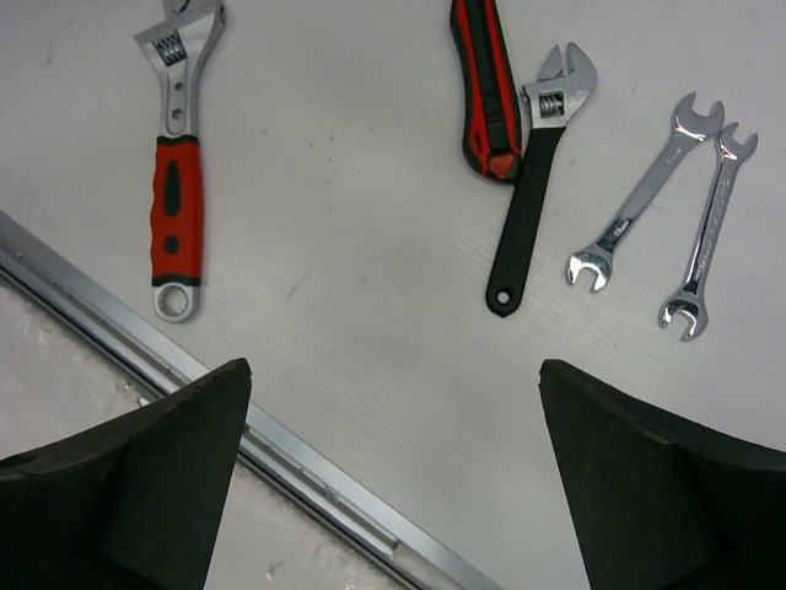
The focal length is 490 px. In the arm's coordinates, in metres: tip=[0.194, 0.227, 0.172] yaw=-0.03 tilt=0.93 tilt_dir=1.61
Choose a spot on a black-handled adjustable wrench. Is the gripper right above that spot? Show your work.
Black-handled adjustable wrench: pixel (534, 171)
Where the gripper would land: (419, 356)
Error right in the image: about 0.079 m
Error up in the image: about 0.124 m
Image right, in the arm's axes = (cos(yaw), sin(yaw)) = (cos(-0.03), sin(-0.03)) = (1.000, -0.030)
Image up, in the arm's axes = (-sin(yaw), cos(yaw)) = (0.030, 1.000)
Move = error right * image right + error up * image up = 0.079 * (1.000, -0.030) + 0.124 * (0.030, 1.000) = (0.083, 0.122) m
New position = tip + move = (0.194, 0.227) + (0.083, 0.122) = (0.277, 0.349) m
Distance to move = sqrt(0.083^2 + 0.122^2) = 0.148 m
Lined up (within 0.02 m)? 0.148 >= 0.02, so no
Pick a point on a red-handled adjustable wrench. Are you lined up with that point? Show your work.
Red-handled adjustable wrench: pixel (178, 161)
Where the gripper would land: (419, 356)
Error right in the image: about -0.168 m
Error up in the image: about 0.137 m
Image right, in the arm's axes = (cos(yaw), sin(yaw)) = (cos(-0.03), sin(-0.03)) = (1.000, -0.030)
Image up, in the arm's axes = (-sin(yaw), cos(yaw)) = (0.030, 1.000)
Move = error right * image right + error up * image up = -0.168 * (1.000, -0.030) + 0.137 * (0.030, 1.000) = (-0.164, 0.142) m
New position = tip + move = (0.194, 0.227) + (-0.164, 0.142) = (0.030, 0.369) m
Distance to move = sqrt((-0.164)^2 + 0.142^2) = 0.217 m
Lined up (within 0.02 m)? 0.217 >= 0.02, so no
